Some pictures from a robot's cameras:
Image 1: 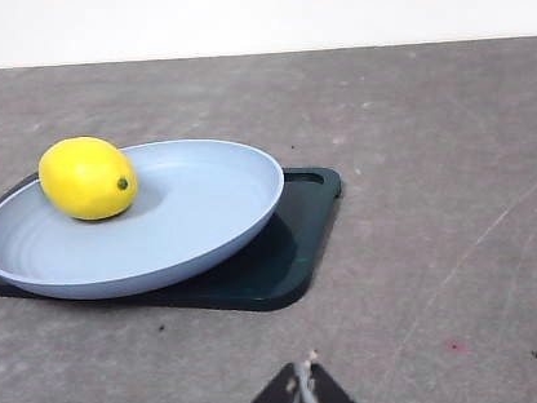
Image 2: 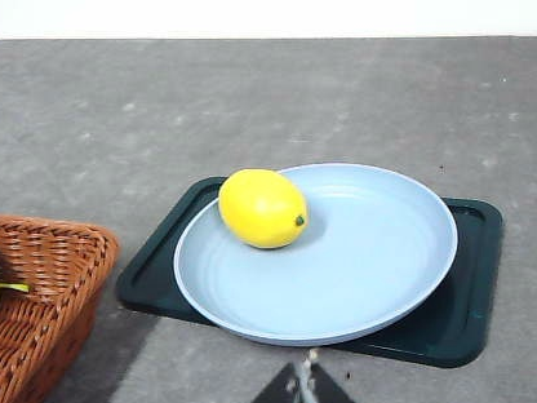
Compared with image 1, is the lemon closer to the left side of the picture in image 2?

no

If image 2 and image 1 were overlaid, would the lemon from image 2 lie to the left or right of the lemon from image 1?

right

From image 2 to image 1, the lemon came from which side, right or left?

right

